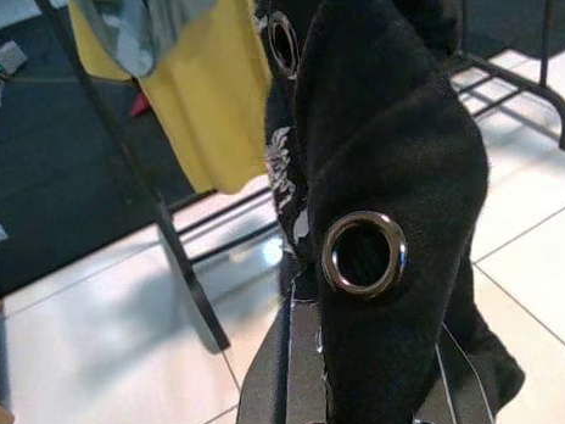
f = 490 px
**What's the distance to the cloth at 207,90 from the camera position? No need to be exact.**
That's 80 centimetres.

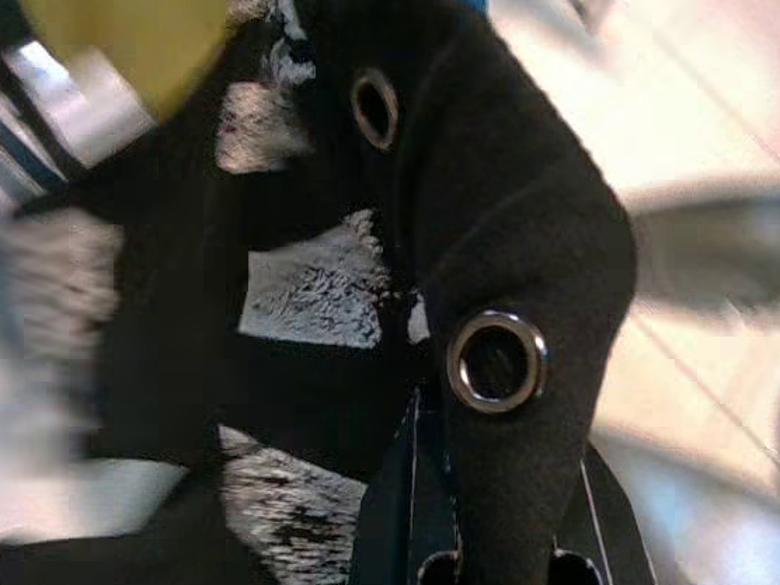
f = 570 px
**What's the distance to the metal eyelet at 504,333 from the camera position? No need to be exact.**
That's 7 centimetres.

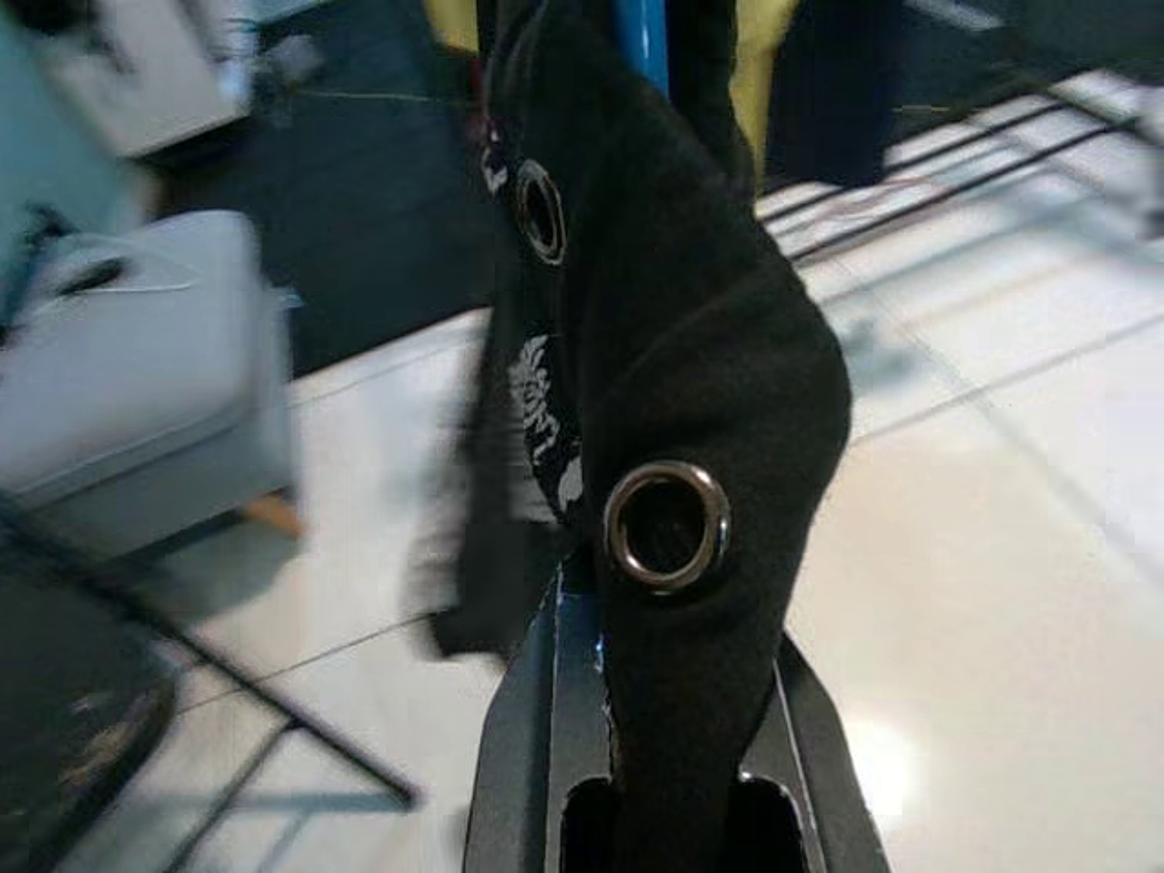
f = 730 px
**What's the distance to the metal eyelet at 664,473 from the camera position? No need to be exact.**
That's 6 centimetres.

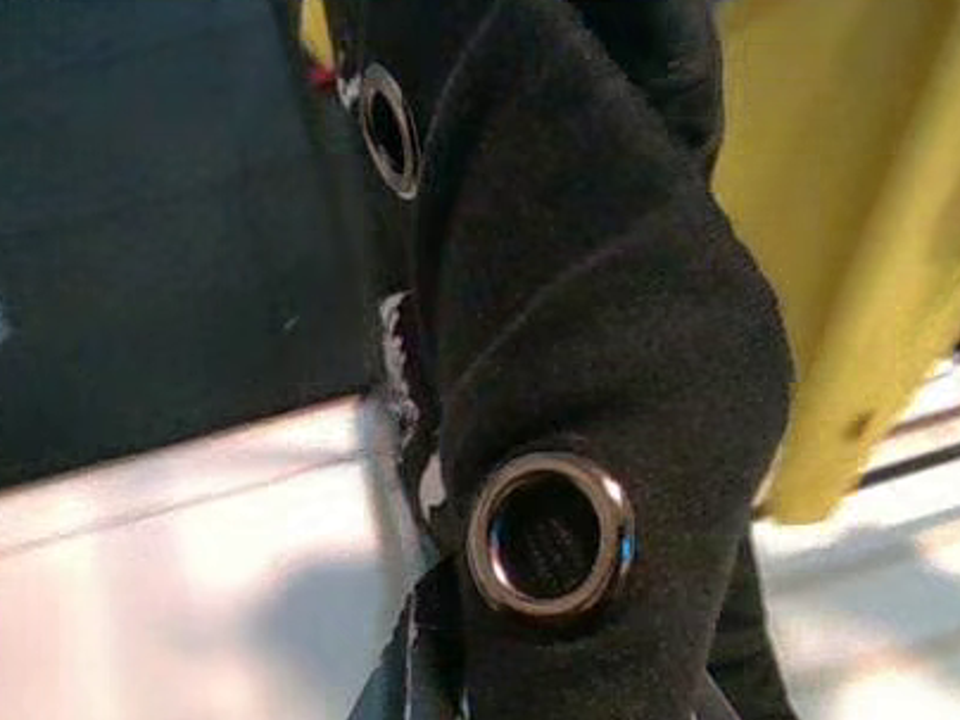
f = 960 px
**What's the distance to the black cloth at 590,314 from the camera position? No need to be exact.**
That's 7 centimetres.

